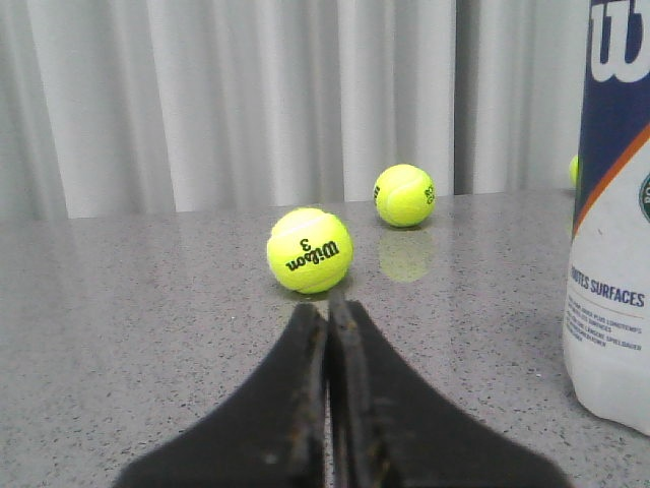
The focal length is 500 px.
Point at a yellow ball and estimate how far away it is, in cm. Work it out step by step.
Location: (310, 249)
Edges: (270, 237), (349, 264)
Apparent size = sqrt((349 - 270)^2 + (264 - 237)^2) = 83 px
Actual size: about 6.5 cm
Distance from the camera = focal length * actual size / apparent size = 500 * 6.5 / 83 = 39.2 cm
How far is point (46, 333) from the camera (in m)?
0.37
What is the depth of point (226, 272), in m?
0.46
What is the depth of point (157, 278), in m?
0.46
